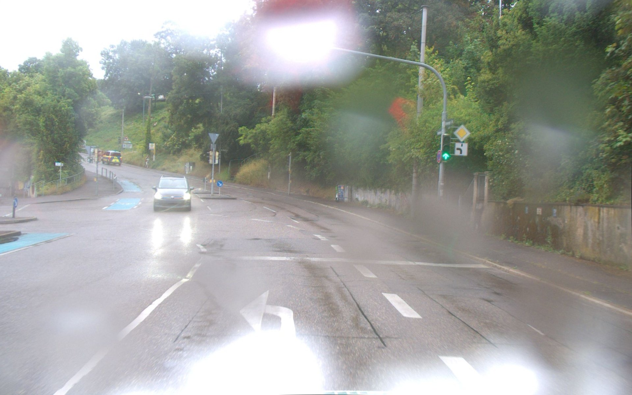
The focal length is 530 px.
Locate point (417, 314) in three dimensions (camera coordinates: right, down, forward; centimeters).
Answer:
(125, 150, 693)

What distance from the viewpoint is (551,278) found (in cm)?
1007

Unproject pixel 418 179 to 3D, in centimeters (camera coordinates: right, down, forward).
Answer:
(452, -67, 2479)

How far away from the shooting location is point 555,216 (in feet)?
46.6

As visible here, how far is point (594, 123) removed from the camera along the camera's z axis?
13378 mm

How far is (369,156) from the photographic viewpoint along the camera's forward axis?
2900 centimetres

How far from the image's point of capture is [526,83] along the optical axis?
60.1ft

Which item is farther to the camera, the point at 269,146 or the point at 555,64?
the point at 269,146

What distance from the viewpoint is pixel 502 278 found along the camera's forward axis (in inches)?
411

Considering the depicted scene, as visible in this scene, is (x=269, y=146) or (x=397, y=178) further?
(x=269, y=146)

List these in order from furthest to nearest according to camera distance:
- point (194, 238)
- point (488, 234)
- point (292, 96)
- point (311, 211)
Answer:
point (292, 96)
point (311, 211)
point (488, 234)
point (194, 238)

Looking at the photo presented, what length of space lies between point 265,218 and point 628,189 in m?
14.8

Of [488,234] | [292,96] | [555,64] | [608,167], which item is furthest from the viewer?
[292,96]

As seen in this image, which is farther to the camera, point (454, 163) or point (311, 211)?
point (311, 211)

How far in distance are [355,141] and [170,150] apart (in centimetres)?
5249

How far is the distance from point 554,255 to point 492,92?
22.8ft

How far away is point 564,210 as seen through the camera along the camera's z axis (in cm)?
1381

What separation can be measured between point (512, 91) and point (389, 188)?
1261cm

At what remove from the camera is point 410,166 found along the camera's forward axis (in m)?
25.8

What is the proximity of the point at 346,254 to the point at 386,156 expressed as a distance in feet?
54.6

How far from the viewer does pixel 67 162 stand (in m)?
42.8

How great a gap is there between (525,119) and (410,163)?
9.09m

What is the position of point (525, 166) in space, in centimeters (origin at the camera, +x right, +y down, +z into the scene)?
(635, -81, 1651)
